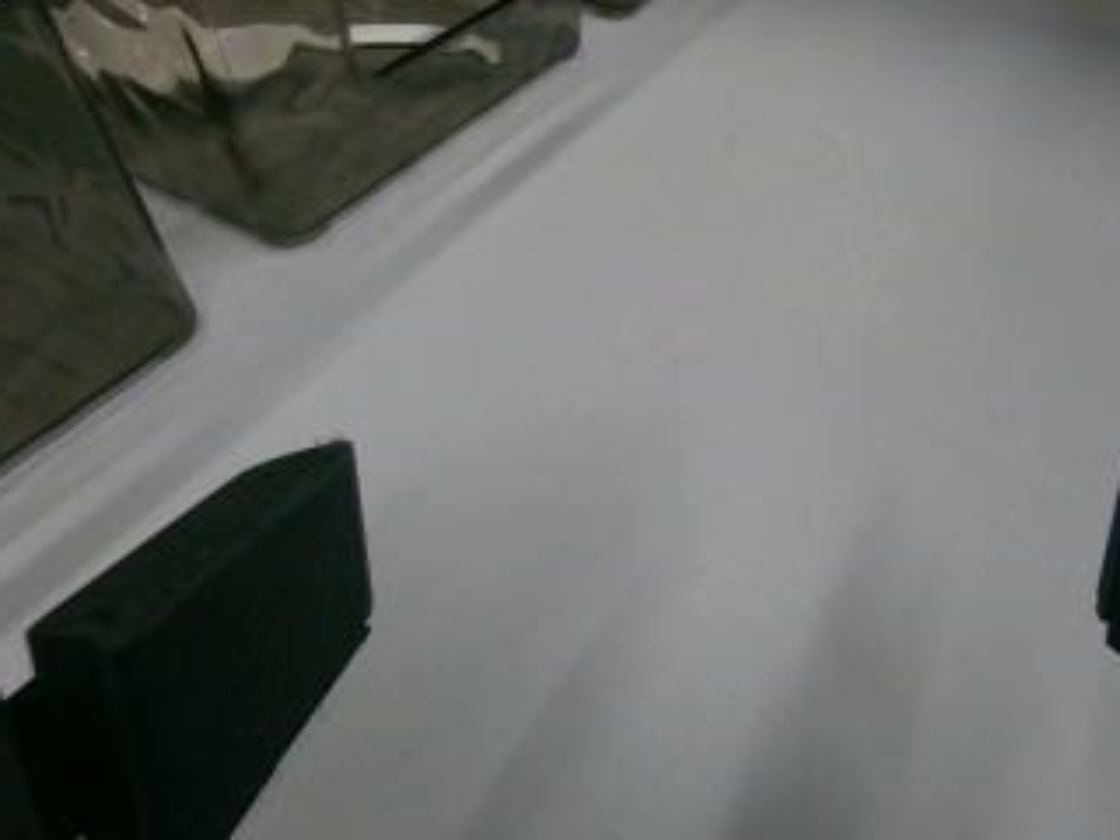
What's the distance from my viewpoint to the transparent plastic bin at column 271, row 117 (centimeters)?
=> 18cm.
